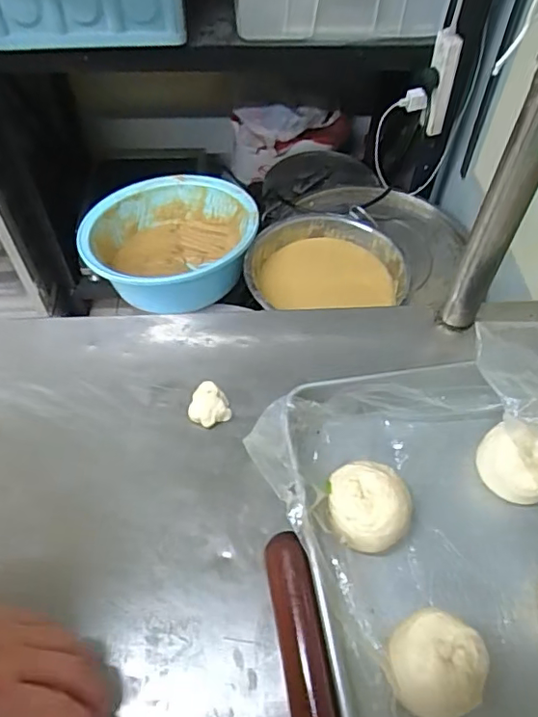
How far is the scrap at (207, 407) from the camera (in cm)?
52.3
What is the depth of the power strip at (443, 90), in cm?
109.7
